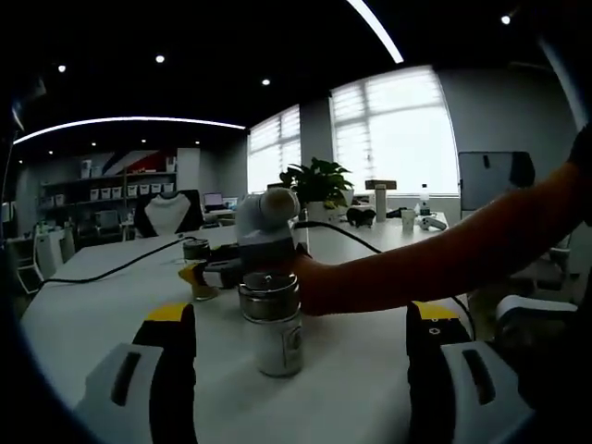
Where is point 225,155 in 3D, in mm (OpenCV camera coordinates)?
(-2169, -1825, 4931)

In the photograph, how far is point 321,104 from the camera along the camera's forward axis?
273.9 cm

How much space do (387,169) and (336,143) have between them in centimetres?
88.4

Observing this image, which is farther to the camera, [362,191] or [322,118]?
[322,118]

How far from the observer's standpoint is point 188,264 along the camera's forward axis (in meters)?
0.25

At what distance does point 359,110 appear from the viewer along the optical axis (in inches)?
93.10

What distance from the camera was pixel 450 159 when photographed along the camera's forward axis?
64.96 inches

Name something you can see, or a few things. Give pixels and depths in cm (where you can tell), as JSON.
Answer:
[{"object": "potted plant", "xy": [314, 180], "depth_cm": 99.1}, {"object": "white table", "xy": [92, 314]}, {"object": "glass seasoning bottle", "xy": [271, 326]}]

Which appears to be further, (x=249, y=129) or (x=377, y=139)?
(x=249, y=129)

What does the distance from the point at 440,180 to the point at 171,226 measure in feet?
8.33

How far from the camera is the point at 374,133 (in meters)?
2.29

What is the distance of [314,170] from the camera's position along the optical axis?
101.9cm

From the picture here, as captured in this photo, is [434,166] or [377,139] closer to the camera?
[434,166]

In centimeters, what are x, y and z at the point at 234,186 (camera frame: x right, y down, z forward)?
(-173.4, -88.1, 468.5)

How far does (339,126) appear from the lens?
2634 mm

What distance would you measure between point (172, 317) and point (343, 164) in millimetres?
2815

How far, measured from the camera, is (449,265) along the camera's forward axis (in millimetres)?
134

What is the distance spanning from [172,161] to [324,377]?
5314mm
